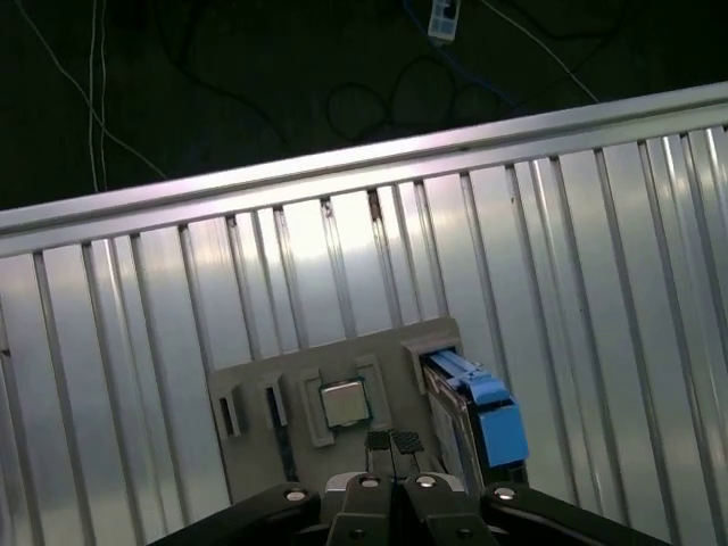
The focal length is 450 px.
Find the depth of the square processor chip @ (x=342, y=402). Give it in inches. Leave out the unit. 13.9
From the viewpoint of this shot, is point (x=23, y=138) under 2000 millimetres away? yes
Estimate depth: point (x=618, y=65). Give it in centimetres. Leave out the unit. 126.9
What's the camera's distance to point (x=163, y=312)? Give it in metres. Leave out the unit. 0.371
